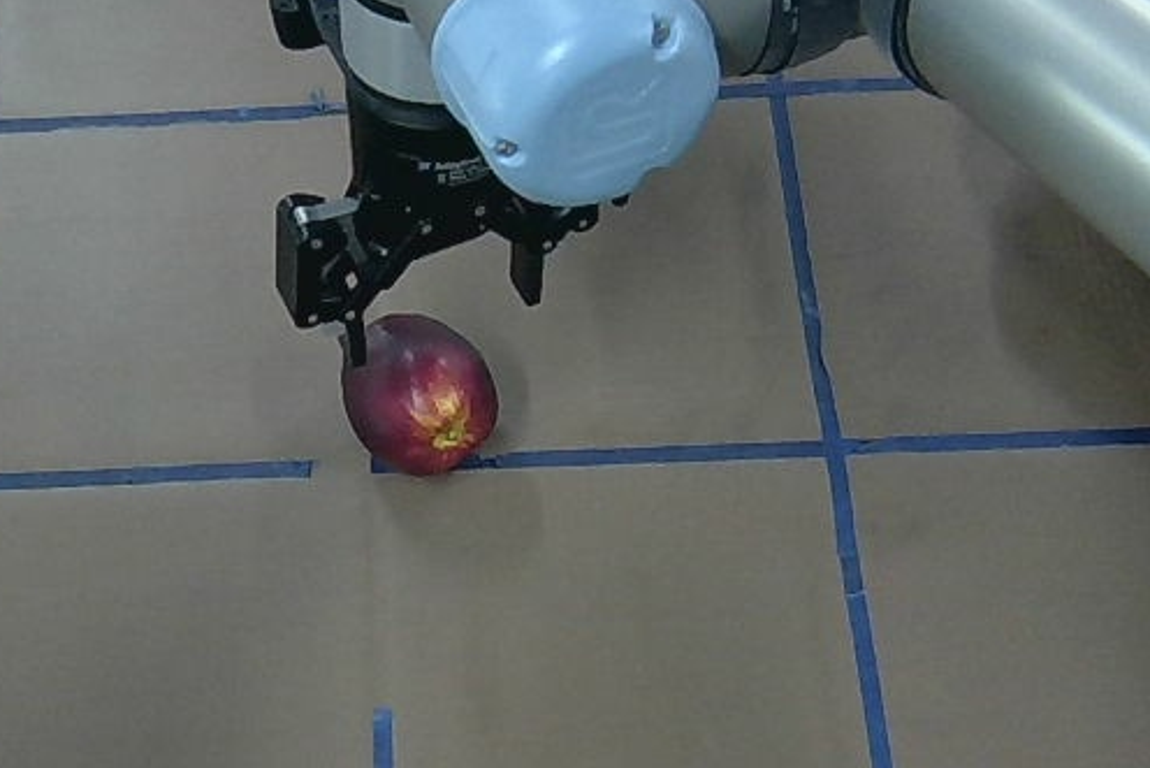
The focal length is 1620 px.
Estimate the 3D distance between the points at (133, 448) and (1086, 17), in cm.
58.1
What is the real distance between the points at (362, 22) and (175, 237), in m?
0.362
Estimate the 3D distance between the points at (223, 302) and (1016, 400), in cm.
44.1
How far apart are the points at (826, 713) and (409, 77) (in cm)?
40.1
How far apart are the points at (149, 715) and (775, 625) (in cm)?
32.6
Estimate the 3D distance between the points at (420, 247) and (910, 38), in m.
0.270
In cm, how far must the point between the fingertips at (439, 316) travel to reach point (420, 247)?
8.0
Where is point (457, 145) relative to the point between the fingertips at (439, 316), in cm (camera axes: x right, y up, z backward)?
-0.1, 5.3, 14.5
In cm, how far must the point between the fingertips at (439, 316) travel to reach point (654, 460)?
16.3
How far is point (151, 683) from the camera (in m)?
0.838
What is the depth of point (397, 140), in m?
0.644
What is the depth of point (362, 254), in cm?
72.7
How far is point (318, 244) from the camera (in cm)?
69.5
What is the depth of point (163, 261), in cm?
94.7
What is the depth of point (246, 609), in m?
0.857
